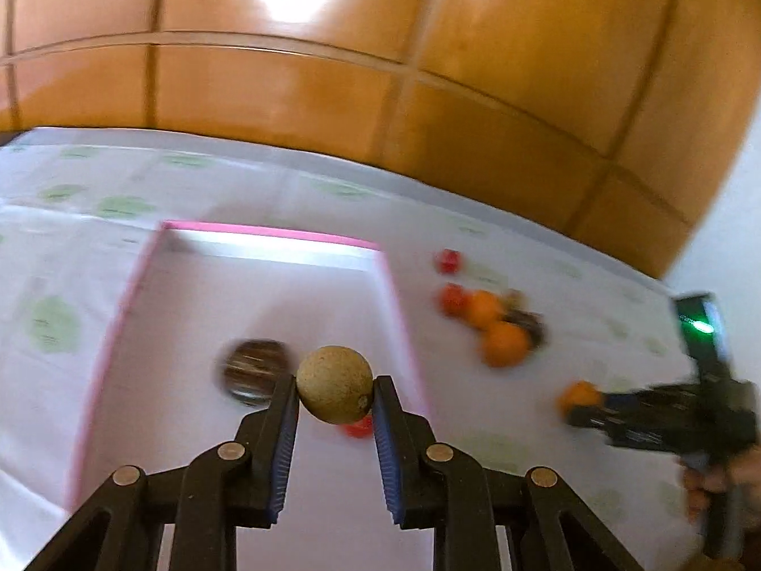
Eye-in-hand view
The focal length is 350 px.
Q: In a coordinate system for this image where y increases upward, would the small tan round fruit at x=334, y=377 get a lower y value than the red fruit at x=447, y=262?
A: Yes
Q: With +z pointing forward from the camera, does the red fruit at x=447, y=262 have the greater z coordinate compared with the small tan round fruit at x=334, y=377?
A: Yes
